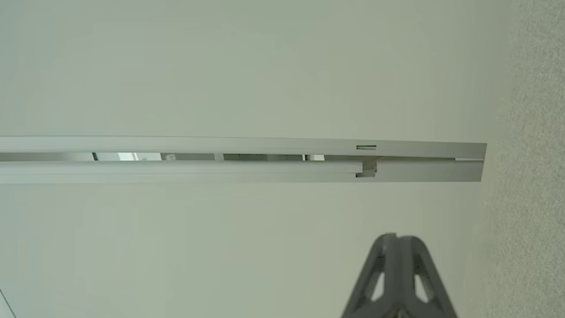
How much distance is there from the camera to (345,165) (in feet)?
2.362

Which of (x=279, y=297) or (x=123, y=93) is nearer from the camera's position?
(x=123, y=93)

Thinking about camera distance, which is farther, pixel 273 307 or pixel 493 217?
pixel 273 307

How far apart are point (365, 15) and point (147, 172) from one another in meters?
0.425

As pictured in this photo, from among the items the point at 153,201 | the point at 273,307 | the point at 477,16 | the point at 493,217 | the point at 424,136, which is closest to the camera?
the point at 493,217

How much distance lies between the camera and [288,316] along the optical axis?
2.827 feet

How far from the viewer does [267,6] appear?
64.6 cm

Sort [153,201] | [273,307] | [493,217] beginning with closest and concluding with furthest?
[493,217]
[153,201]
[273,307]

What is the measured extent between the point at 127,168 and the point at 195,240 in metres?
0.164

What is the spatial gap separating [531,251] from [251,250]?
1.963ft

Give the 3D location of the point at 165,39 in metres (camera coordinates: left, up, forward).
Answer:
(0.161, 0.167, 0.684)

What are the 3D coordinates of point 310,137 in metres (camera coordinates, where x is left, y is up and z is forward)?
(-0.048, 0.034, 0.716)

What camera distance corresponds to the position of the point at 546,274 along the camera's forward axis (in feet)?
0.768

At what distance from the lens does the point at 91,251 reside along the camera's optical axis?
82.9 centimetres

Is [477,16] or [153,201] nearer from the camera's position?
[477,16]

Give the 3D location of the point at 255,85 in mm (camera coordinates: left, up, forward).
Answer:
(36, 111, 695)

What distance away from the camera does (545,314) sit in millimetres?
232

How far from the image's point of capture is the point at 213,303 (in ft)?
2.840

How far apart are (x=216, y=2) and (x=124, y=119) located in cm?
23.6

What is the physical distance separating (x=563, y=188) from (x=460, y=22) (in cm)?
47.0

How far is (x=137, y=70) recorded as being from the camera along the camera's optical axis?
710mm

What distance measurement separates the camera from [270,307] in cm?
85.6

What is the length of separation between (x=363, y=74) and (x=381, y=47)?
0.048 m
